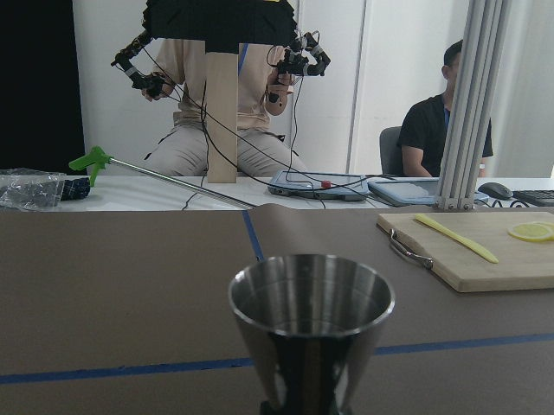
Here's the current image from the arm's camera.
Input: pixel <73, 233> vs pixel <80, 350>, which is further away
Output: pixel <73, 233>
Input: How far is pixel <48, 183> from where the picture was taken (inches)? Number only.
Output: 36.0
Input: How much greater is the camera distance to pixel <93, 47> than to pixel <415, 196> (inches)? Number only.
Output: 43.1
